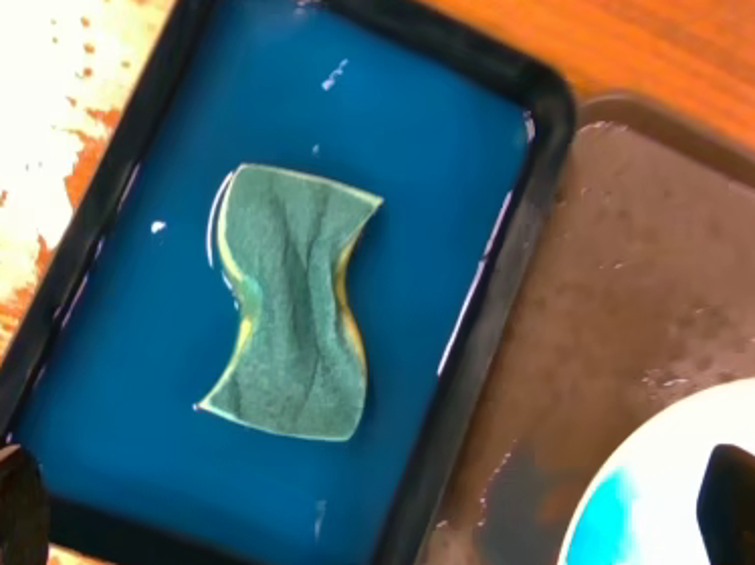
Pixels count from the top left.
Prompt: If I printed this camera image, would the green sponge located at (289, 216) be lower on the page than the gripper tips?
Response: No.

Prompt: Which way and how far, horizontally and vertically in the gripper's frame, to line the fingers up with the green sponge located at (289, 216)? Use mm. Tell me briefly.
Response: You'd move 36 millimetres left and 40 millimetres down.

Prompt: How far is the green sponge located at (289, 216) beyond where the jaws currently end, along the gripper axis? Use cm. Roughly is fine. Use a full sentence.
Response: Along the tool axis, the green sponge located at (289, 216) sits beyond the tool tip by 19 centimetres.

